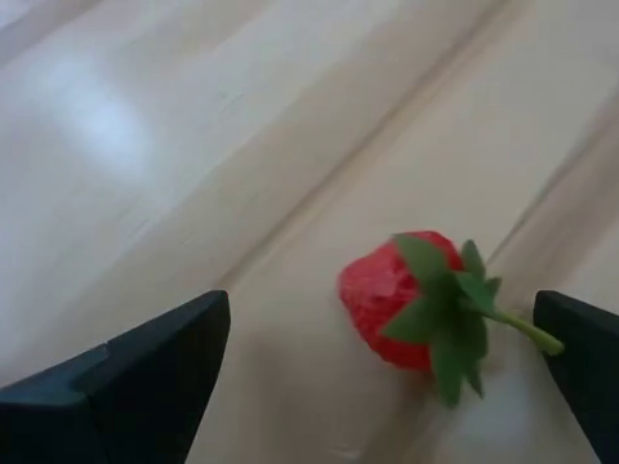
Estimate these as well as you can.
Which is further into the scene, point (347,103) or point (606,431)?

point (347,103)

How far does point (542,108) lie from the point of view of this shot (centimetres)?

13.1 centimeters

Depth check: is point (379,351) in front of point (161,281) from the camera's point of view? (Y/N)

Y

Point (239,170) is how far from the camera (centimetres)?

13.7 centimeters

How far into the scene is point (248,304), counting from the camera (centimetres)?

11.7 centimeters

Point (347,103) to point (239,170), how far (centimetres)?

4.3 centimeters

